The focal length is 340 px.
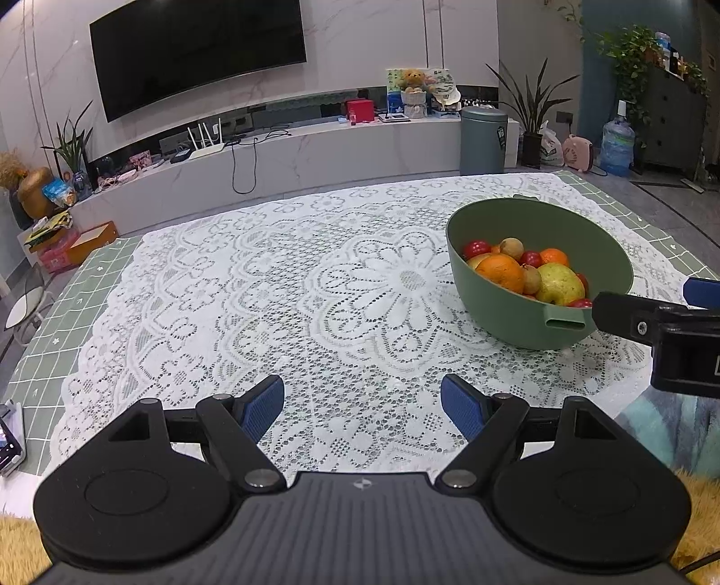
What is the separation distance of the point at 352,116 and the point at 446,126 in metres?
0.52

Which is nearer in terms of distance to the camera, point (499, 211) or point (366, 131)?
point (499, 211)

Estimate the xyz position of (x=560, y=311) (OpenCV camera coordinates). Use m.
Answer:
(0.146, 0.008, 0.215)

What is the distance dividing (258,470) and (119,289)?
0.54m

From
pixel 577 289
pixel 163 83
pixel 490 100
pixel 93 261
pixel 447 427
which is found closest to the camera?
pixel 447 427

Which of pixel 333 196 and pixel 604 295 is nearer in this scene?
pixel 604 295

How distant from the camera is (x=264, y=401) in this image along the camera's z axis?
11.9 centimetres

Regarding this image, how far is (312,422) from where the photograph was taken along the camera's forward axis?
0.853 feet

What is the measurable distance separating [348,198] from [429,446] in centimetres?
47.0

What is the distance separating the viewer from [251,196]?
1721 mm

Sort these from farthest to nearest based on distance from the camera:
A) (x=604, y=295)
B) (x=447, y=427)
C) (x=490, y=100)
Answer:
(x=490, y=100)
(x=447, y=427)
(x=604, y=295)

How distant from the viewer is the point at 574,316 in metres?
0.21

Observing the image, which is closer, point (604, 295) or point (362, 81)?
point (604, 295)

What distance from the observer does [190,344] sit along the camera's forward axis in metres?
0.34

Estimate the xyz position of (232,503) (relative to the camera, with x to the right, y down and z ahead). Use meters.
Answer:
(-0.025, 0.039, 0.052)

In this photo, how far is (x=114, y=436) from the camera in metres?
0.07

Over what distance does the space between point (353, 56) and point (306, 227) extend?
1.62 metres

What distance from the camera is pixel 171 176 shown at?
5.052 ft

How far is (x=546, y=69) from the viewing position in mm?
1645

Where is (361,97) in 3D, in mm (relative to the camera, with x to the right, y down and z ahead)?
(-2, -1212, 1751)

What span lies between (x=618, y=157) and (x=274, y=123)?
2406 mm

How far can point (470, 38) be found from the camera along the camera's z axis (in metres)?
1.52

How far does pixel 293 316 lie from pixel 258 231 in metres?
0.23
